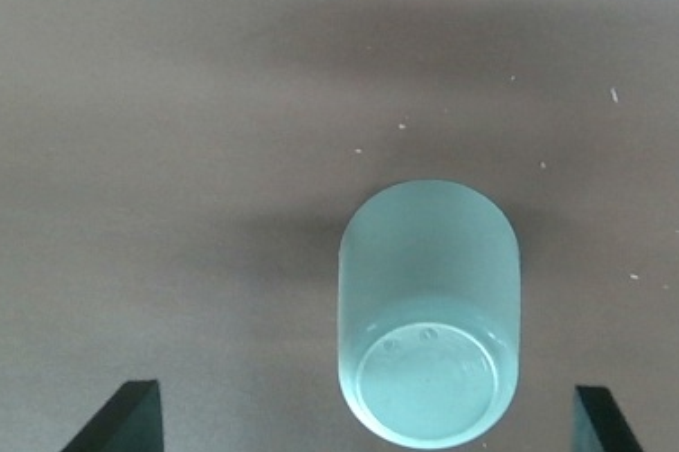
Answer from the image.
required jaw opening for the light blue cup (mm) ... 61
the light blue cup longest dimension (mm) ... 102
